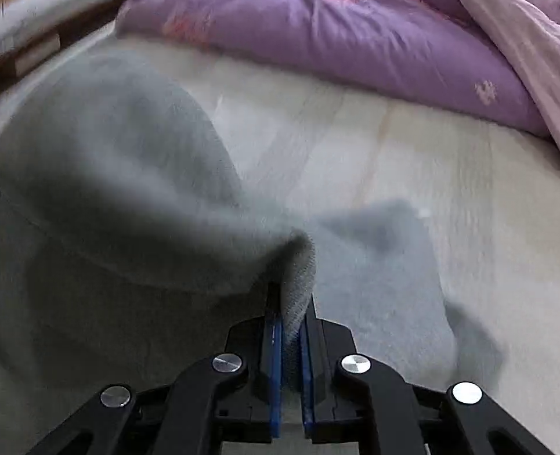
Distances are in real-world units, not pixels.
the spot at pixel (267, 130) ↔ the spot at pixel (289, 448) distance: 34.8cm
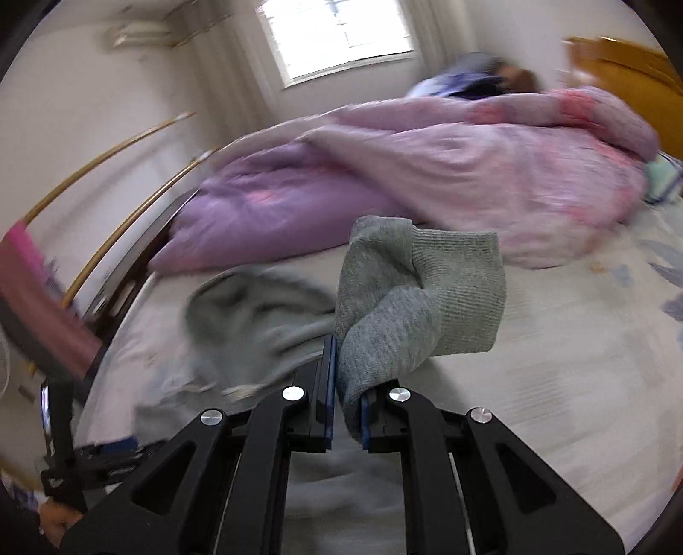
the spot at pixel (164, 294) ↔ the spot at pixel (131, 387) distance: 30.4cm
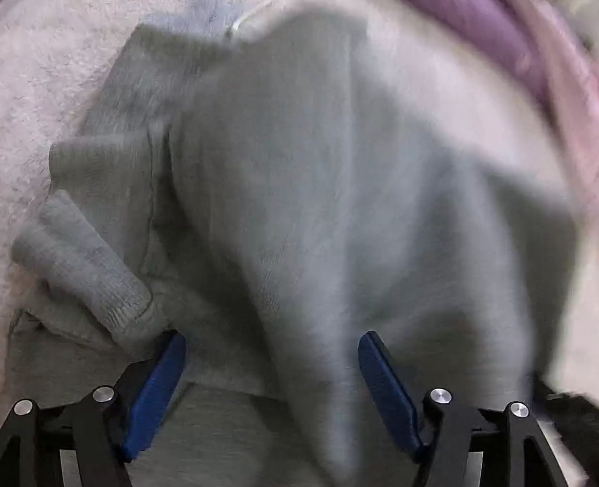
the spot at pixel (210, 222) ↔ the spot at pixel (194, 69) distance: 10.6cm
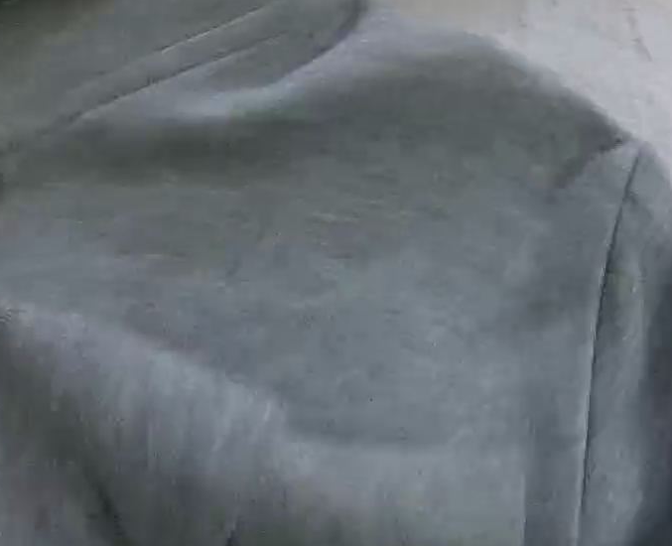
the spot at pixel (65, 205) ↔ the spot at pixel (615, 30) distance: 17.3cm
